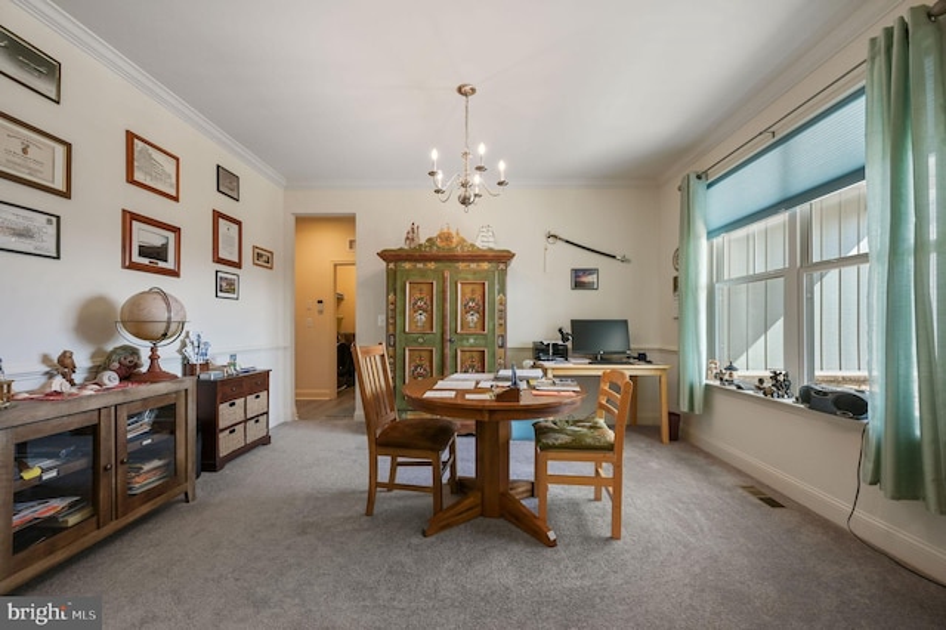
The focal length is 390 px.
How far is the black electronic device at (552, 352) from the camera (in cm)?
425.4
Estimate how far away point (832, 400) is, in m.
2.211
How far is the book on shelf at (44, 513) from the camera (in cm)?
163.6
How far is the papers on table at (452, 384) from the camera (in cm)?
240.2
